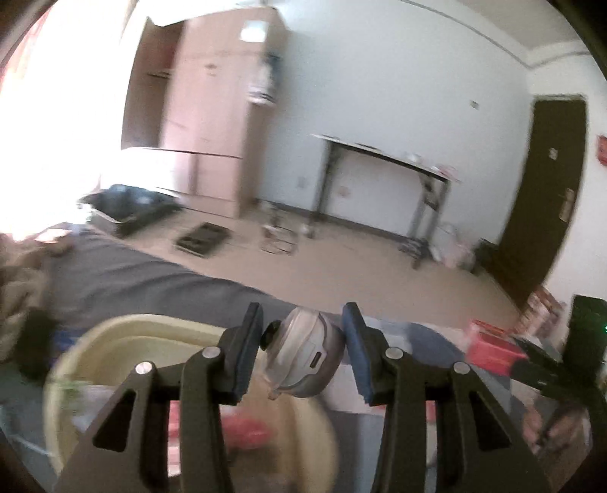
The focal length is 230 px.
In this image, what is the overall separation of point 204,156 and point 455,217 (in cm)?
217.7

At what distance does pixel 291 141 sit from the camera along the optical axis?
178.2 centimetres

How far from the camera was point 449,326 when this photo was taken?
108.8cm

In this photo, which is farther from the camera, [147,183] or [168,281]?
[147,183]

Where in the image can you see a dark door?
(546, 190)

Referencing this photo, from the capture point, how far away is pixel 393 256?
5.652 ft

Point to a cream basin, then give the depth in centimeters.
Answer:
(114, 341), 17.8 centimeters

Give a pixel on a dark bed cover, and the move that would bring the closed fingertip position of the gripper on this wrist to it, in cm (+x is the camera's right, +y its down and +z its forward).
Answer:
(133,273), offset (-26.8, 0.6, 17.2)

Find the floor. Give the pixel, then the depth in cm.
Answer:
(157,235), 127.1 cm

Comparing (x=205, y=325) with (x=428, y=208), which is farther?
(x=428, y=208)

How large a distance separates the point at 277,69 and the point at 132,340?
1.903 metres

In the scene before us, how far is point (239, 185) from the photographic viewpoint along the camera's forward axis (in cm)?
160.3

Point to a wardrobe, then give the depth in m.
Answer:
[213, 114], 1.356 m

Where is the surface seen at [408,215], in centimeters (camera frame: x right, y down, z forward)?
(95.1, -29.1, 188.9)

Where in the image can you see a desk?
(391, 159)

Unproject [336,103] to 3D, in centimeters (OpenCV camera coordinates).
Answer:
(28.9, -114.5, 157.5)

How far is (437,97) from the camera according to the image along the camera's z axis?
137.9 centimetres

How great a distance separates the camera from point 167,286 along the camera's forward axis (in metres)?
0.303

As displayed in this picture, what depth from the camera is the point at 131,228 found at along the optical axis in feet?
3.838

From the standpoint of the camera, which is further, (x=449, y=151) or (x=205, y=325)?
(x=449, y=151)

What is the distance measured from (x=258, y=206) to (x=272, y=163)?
0.394 metres

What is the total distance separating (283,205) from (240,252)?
2.735ft

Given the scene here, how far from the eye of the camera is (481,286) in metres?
1.566
